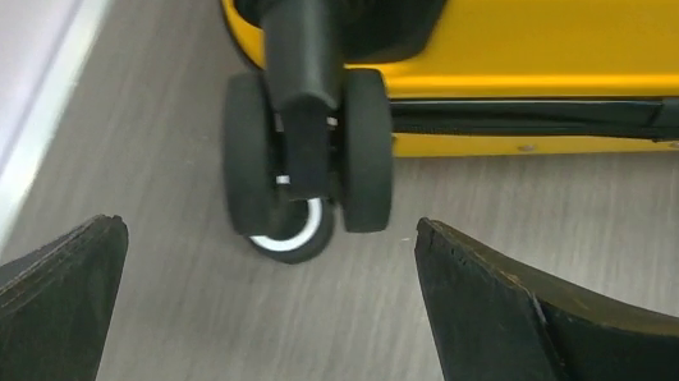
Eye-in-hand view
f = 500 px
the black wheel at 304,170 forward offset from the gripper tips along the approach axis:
1.4 centimetres
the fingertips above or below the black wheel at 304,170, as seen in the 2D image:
Below
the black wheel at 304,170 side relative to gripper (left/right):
Right
